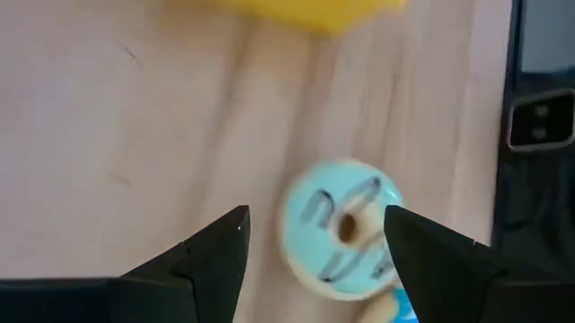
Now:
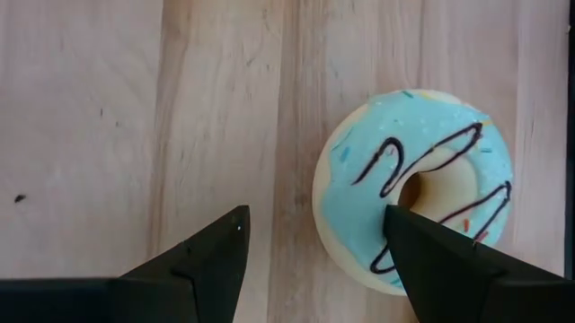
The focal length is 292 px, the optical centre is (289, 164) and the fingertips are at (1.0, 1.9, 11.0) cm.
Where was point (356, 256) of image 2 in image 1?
[308, 268]
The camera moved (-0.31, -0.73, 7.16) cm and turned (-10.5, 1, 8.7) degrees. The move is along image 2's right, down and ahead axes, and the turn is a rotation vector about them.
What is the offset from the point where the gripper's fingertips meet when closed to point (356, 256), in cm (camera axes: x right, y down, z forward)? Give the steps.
In image 1: (308, 268)
Lens distortion: small
Without the rotation = (308, 268) rotated by (10.5, -1, -8.7) degrees = (313, 207)
Shift in y = 207 - 256 = -49 px
Pixels from centre = 207 - 164 = 43 px
Depth = (focal length × move down - pixels from centre × move ahead) / shift = (292 × (-0.73) - 43 × 7.16) / (-49) = (-213.16 - 307.88) / (-49) = -521.04 / (-49) = 10.6 cm
Right of the camera = (x - centre x) × depth / focal length = (356 - 289) × 10.6 / 292 = 2.4 cm
Down from the camera = (y - centre y) × depth / focal length = (256 - 164) × 10.6 / 292 = 3.3 cm
From the fingertips = (right, down, depth) - fingertips = (2.4, 3.3, 10.6) - (1.0, 1.9, 11.0) = (1.4, 1.4, -0.4) cm
Would closing now pinch that exact spot? maybe
